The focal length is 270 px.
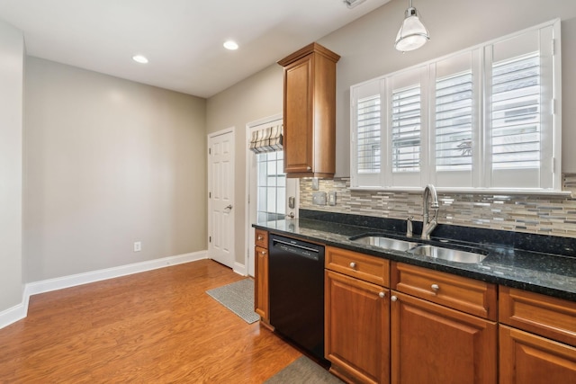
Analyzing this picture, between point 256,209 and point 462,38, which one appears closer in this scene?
point 462,38

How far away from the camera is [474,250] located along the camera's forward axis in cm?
157

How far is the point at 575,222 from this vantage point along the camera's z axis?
138 centimetres

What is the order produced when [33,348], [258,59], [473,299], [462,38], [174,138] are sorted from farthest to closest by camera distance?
[174,138] → [258,59] → [33,348] → [462,38] → [473,299]

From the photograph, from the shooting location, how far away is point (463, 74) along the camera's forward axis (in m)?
1.67

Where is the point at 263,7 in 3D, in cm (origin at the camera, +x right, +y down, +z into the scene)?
(-21, -155, 222)

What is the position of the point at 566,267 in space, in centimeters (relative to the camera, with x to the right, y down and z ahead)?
(128, 35, 122)

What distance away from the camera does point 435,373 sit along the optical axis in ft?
4.27

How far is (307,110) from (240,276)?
2.47 meters

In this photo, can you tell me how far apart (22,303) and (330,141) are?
11.2 feet

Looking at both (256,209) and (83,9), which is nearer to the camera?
(83,9)

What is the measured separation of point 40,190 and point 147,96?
1809mm

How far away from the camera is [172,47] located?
286cm

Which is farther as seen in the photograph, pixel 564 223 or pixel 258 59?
pixel 258 59

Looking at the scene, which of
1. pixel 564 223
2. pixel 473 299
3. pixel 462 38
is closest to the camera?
pixel 473 299

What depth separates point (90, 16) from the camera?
7.72 ft

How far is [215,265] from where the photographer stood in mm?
4188

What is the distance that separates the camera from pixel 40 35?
8.70 feet

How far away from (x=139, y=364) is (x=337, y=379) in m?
1.42

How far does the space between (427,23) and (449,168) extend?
3.56ft

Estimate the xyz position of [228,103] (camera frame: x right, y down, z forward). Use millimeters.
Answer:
(-914, -1347, 4055)

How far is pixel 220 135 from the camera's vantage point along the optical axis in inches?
167

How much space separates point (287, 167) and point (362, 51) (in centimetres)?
120
